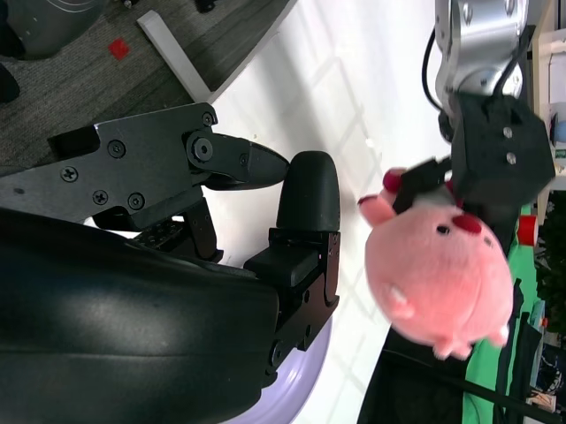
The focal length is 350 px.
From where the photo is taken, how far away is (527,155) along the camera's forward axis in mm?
229

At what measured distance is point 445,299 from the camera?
24.9 centimetres

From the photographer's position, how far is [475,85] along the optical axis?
0.882 ft

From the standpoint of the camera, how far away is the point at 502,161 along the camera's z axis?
229 millimetres

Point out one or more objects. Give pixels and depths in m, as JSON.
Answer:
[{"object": "doll", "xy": [438, 277], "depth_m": 0.247}]

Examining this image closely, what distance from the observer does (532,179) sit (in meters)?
0.224

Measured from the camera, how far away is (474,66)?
0.267 m
